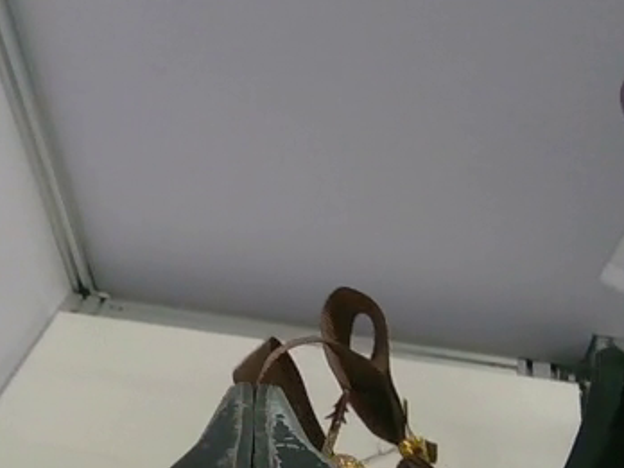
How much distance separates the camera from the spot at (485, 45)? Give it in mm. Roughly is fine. 732
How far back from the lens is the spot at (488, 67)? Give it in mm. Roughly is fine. 744
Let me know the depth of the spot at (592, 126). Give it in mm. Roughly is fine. 756
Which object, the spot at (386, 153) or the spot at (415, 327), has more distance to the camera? spot at (415, 327)
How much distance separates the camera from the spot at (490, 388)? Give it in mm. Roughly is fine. 854
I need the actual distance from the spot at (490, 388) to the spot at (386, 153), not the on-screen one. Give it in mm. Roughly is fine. 310
